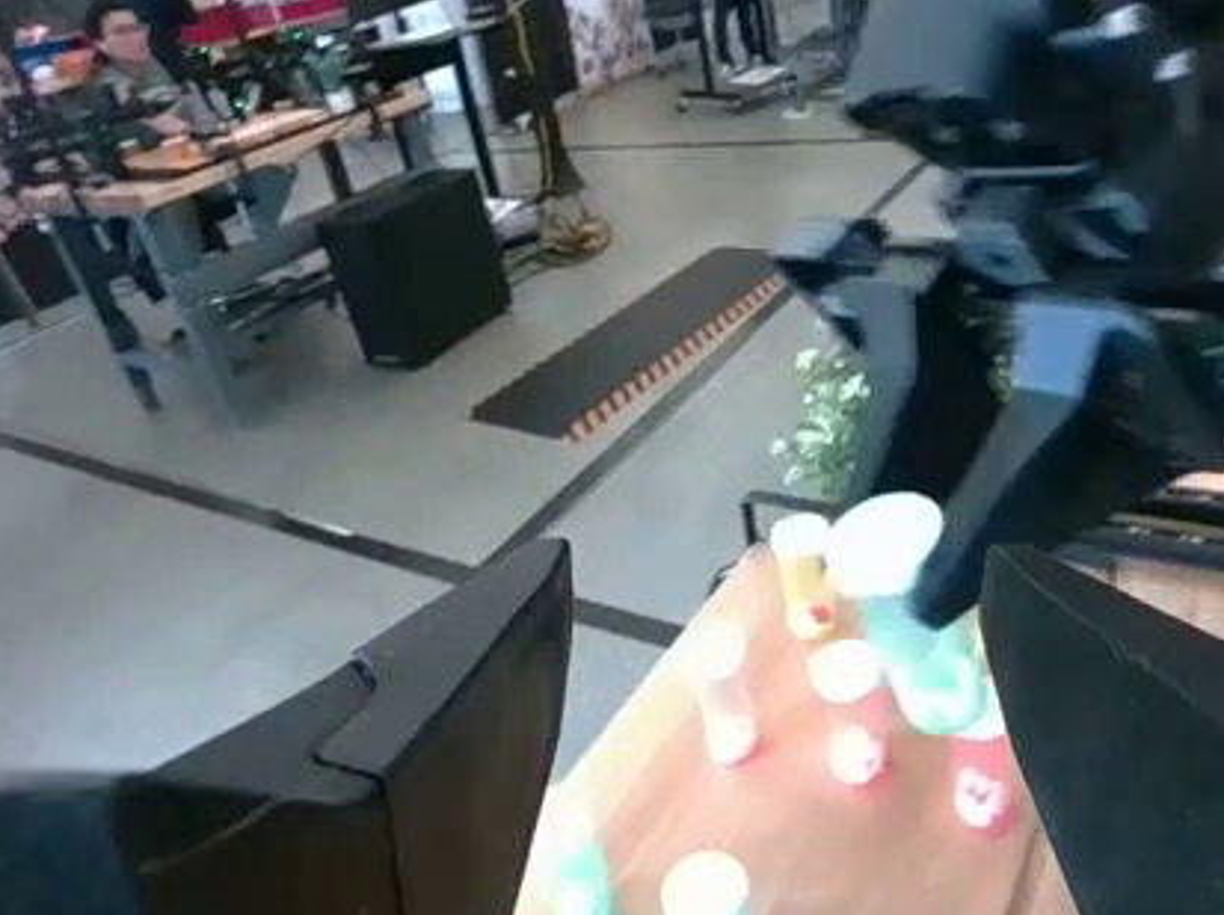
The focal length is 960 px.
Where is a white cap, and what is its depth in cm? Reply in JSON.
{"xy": [884, 537], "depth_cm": 23.5}
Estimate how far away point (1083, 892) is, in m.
0.085
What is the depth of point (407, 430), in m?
2.999
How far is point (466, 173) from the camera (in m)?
3.490
